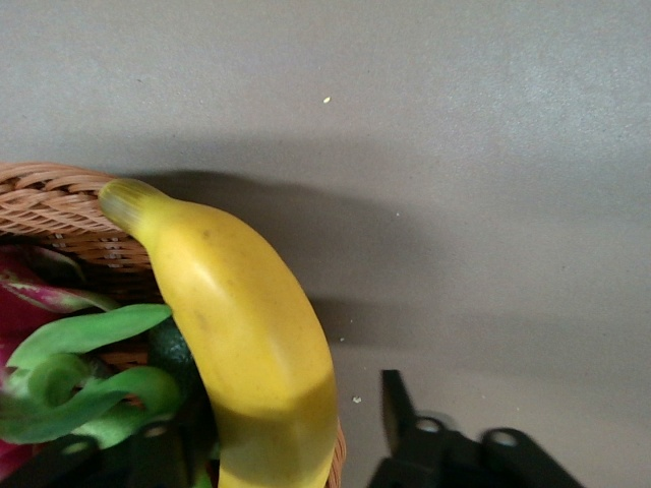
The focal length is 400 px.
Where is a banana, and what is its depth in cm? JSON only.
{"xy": [245, 317], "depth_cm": 11.3}
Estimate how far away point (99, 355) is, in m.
0.18
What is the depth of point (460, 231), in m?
0.20
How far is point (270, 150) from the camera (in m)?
0.20
